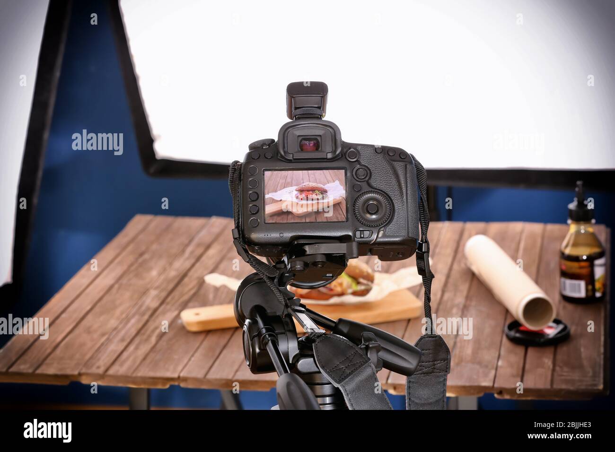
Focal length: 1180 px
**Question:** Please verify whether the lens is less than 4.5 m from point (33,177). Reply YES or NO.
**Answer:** YES

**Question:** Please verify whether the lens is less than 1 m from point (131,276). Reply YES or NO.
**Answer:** NO

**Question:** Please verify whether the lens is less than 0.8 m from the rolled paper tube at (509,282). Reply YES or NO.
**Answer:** NO

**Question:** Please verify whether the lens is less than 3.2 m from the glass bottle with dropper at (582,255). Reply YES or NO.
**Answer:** YES

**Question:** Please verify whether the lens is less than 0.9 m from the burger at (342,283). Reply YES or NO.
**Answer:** NO

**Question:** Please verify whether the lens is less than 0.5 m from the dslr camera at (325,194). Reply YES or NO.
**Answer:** NO

